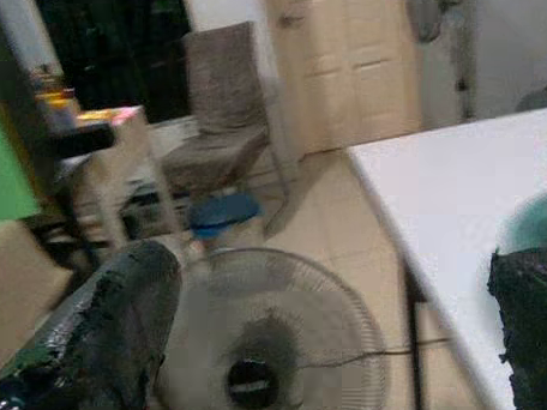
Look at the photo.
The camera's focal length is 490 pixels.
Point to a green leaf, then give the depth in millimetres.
No green leaf in view, so I can't say.

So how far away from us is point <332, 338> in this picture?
779 mm.

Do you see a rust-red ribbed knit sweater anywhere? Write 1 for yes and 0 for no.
0

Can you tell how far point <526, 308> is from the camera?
81 mm.

